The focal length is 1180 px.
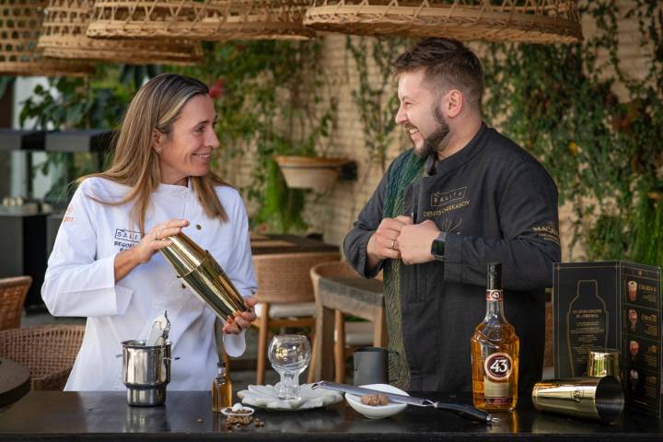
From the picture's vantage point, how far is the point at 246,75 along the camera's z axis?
449 inches

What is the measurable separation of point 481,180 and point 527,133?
3.84m

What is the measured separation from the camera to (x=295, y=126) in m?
11.0

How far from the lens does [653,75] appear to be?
585 centimetres

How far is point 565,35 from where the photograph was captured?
4191mm

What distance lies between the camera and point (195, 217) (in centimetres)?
342

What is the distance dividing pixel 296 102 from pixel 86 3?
472 cm

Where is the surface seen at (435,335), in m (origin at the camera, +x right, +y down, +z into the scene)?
(0.28, 0.31, 3.22)

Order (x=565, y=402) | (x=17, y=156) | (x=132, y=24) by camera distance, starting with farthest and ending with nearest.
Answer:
1. (x=17, y=156)
2. (x=132, y=24)
3. (x=565, y=402)

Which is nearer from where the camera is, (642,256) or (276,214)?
(642,256)

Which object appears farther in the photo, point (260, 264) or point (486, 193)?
point (260, 264)

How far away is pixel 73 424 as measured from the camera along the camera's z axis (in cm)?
259

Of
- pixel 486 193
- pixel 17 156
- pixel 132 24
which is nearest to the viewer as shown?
pixel 486 193

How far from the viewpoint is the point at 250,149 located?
38.3 ft

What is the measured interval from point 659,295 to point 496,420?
17.9 inches

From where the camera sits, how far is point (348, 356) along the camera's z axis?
6984 millimetres

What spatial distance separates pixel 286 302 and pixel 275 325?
9.6 inches

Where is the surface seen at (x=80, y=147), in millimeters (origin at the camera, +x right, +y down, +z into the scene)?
(-1864, -544, 8742)

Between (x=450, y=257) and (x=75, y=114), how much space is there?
8.35 metres

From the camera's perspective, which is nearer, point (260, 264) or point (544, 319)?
point (544, 319)

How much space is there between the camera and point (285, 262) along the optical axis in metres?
6.40

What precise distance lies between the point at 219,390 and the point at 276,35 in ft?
7.97

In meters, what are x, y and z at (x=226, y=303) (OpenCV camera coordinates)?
(-0.27, 0.22, 3.10)
